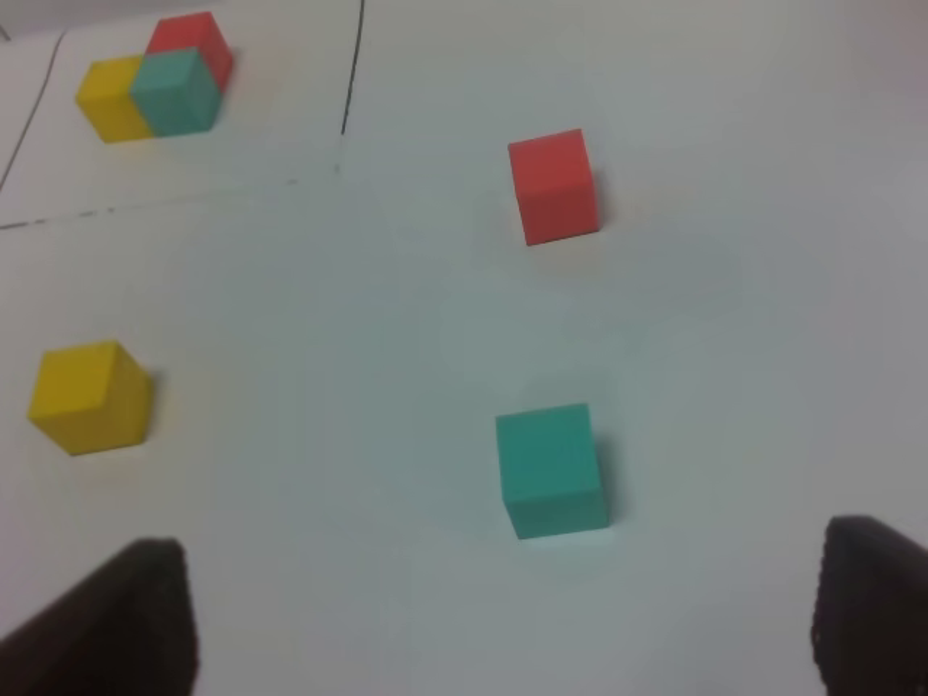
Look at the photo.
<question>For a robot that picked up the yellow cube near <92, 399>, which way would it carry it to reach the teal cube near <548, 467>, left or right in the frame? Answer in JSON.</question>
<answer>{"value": "right"}</answer>
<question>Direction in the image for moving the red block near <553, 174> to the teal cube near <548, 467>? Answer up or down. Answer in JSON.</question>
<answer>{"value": "down"}</answer>
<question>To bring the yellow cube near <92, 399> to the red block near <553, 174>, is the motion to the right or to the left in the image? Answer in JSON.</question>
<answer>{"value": "right"}</answer>
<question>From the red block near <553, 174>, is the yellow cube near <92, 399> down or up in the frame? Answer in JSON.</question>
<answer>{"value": "down"}</answer>
